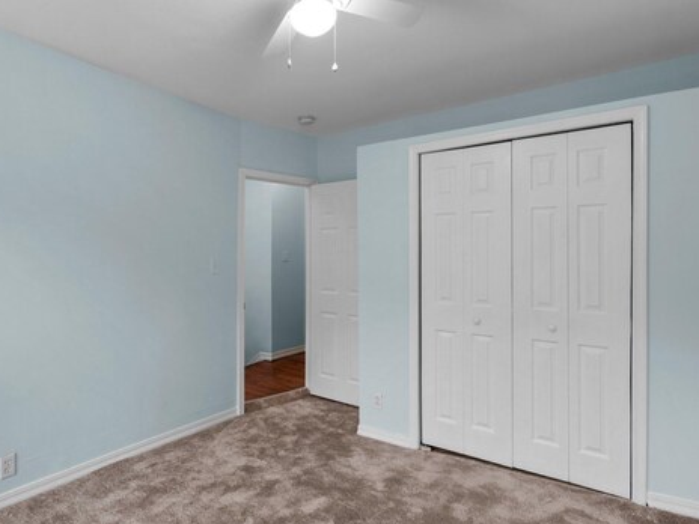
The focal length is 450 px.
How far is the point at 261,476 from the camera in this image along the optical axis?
2.70 m

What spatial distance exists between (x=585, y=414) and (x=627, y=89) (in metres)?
2.10

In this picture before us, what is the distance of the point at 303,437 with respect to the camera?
3.31m

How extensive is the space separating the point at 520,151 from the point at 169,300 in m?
2.53

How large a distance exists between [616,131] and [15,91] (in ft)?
10.6

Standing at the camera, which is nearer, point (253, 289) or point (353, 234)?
point (353, 234)

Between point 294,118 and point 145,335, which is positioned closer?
point 145,335

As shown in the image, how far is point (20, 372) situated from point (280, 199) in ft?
12.5

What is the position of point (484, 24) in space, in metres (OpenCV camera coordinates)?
(0.70, -1.24, 2.39)

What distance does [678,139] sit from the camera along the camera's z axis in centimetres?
236

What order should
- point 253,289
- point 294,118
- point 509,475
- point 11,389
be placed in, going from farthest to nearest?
point 253,289, point 294,118, point 509,475, point 11,389

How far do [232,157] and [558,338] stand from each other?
2.71m

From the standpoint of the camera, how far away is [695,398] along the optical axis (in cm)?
236

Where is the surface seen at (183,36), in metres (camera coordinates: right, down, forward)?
(-0.90, -1.22, 2.37)

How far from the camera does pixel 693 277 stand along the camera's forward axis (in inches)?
92.1

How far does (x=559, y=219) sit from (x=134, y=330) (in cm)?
274

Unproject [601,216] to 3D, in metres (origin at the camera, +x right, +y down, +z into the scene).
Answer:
(1.36, -0.25, 2.56)

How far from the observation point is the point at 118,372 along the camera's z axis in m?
2.86

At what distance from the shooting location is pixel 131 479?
2623 millimetres

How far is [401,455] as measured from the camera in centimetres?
305

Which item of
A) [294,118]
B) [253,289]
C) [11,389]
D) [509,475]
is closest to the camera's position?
[11,389]

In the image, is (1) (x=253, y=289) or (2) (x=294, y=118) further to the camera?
(1) (x=253, y=289)

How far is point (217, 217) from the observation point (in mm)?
3565
